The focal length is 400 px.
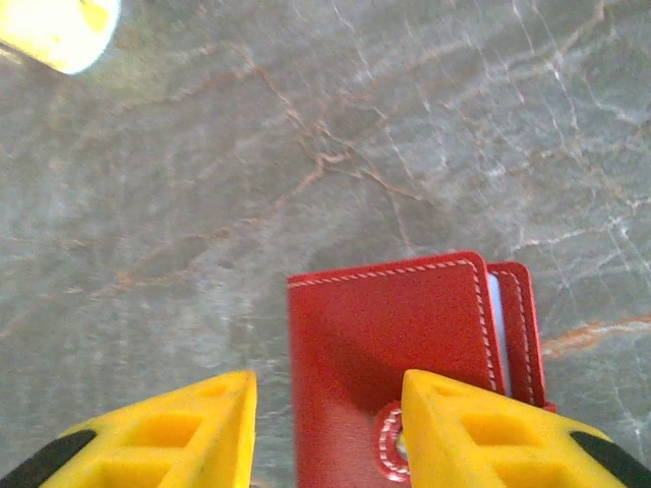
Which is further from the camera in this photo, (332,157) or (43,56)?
(43,56)

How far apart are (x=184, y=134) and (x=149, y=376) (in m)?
0.12

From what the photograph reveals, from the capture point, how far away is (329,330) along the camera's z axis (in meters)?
0.12

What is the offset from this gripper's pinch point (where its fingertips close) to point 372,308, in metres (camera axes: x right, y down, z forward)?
(0.012, -0.015, 0.024)

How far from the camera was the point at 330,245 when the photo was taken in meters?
0.16

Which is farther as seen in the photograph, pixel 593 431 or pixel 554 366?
pixel 554 366

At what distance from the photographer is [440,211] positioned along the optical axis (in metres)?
0.14

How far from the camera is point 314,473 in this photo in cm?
12.0

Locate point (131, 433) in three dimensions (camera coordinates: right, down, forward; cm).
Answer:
(-3.3, 3.2, 6.6)

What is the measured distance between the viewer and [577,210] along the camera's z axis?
0.12 metres

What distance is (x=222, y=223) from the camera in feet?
0.59

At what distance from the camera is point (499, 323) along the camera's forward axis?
11.2 centimetres

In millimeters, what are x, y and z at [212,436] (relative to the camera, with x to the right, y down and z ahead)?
(-19, 32, 64)

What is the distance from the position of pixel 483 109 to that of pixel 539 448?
0.366 feet

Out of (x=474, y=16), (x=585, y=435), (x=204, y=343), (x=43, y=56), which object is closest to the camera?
(x=585, y=435)

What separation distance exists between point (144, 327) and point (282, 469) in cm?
9.5

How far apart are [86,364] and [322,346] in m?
0.16

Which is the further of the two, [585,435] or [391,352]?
[391,352]

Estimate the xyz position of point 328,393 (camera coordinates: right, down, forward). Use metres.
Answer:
(0.000, 0.047, 0.120)

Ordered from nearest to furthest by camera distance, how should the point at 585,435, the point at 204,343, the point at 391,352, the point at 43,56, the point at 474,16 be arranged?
the point at 585,435
the point at 391,352
the point at 474,16
the point at 204,343
the point at 43,56

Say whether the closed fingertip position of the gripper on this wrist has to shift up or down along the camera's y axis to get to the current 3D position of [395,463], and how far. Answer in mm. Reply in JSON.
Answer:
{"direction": "down", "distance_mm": 25}

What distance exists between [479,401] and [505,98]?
4.11 inches

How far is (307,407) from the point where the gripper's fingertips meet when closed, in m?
0.04

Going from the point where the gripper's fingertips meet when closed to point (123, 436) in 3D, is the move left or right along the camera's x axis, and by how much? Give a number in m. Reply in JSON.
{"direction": "left", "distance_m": 0.034}

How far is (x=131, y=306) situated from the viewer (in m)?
0.20

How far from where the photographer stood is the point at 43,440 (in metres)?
0.21

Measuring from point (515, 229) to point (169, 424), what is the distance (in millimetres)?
111
